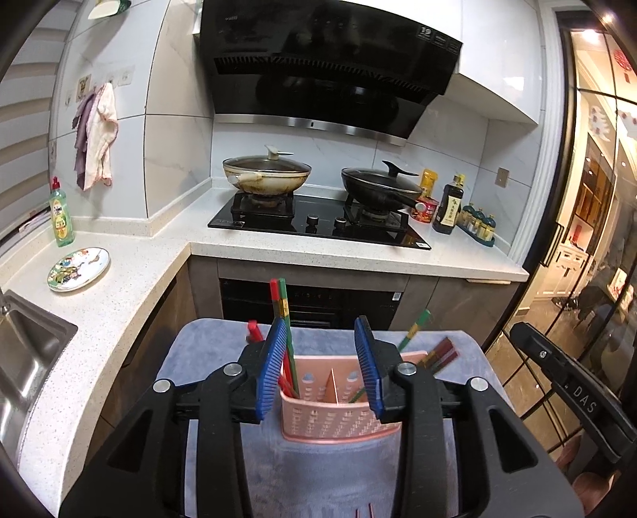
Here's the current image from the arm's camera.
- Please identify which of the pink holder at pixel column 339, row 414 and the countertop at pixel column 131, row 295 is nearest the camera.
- the pink holder
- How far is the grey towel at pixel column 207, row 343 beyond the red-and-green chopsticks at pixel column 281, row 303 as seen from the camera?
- 7.1 inches
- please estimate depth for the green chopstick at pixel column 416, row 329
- 10.3 inches
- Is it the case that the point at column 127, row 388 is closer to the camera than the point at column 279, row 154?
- yes
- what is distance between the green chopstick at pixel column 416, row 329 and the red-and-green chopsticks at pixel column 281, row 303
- 6.2 inches
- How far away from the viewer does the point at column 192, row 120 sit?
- 28.9 inches
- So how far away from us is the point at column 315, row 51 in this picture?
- 23.5 inches
